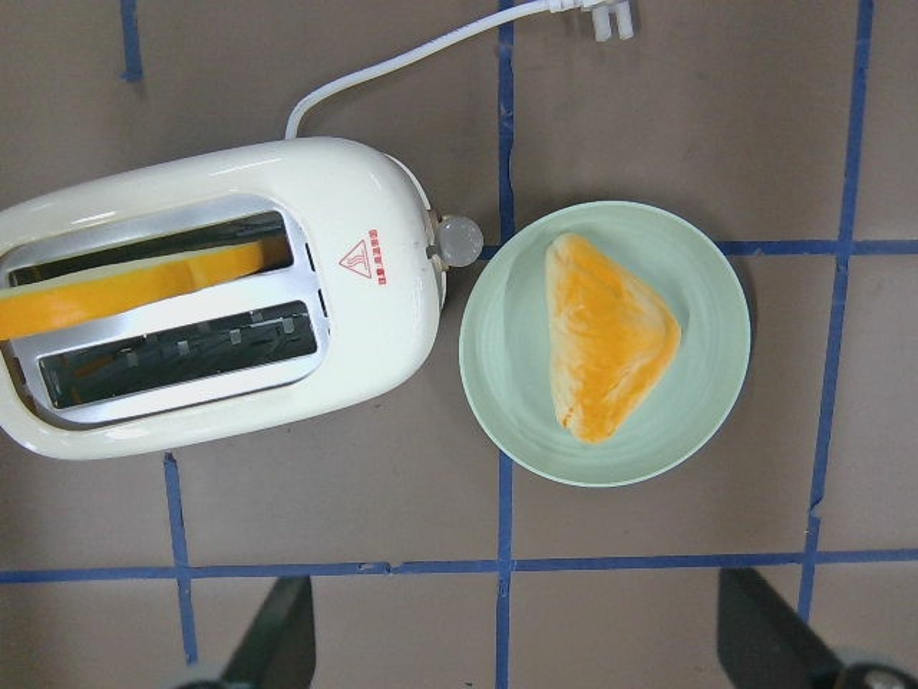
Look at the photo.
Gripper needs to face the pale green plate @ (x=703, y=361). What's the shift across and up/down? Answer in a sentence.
Pointing the fingers straight at the pale green plate @ (x=703, y=361) calls for a shift of 15.6 centimetres right and 1.8 centimetres up.
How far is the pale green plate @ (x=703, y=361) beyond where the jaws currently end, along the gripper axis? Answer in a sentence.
In the gripper's forward direction, the gap from the tips to the pale green plate @ (x=703, y=361) measures 30.8 centimetres.
